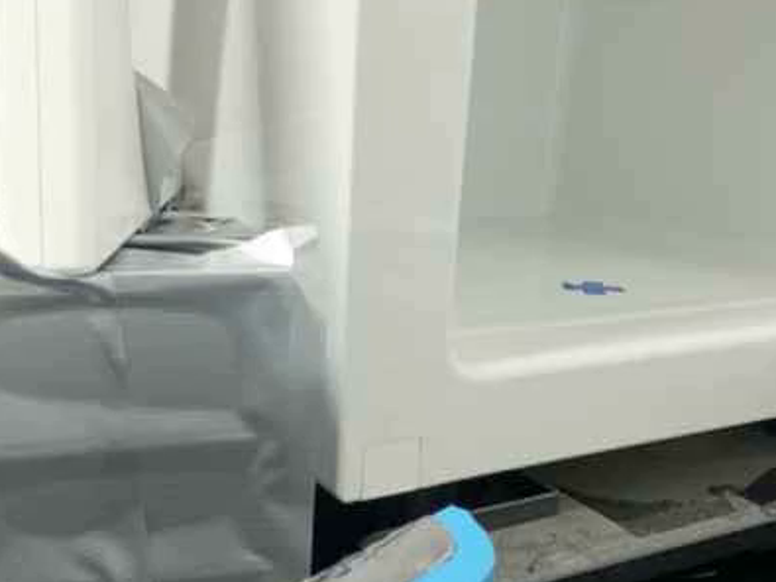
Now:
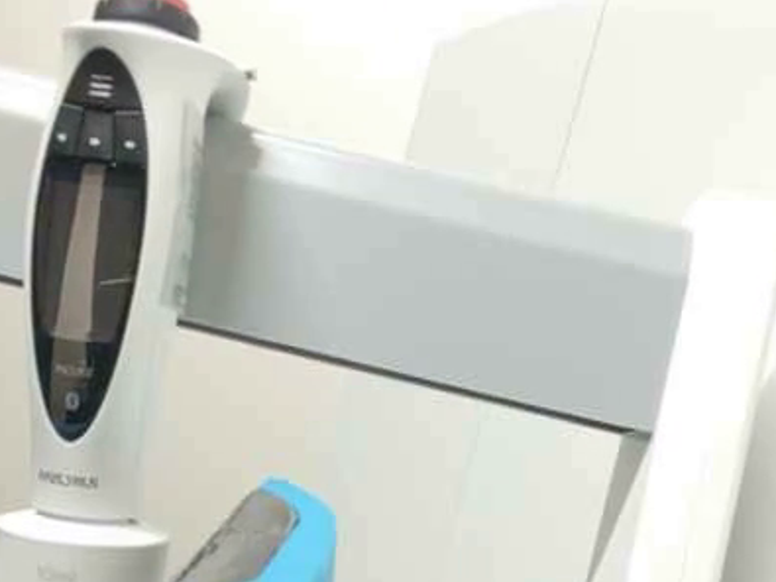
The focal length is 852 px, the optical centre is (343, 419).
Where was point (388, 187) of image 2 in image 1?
out of view
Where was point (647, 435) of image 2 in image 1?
out of view
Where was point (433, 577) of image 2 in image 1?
out of view
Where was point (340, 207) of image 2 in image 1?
out of view
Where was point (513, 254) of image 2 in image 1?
out of view
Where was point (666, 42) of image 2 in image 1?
out of view
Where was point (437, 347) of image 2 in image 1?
out of view
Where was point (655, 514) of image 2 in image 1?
out of view
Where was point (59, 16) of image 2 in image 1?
out of view
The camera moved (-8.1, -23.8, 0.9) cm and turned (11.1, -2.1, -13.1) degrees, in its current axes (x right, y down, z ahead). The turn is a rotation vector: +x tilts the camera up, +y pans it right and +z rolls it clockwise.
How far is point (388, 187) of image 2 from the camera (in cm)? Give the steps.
Match in image 1: out of view, so can't triangulate
Estimated depth: about 19.9 cm
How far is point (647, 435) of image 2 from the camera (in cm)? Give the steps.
Match in image 1: out of view, so can't triangulate
Estimated depth: about 19.9 cm
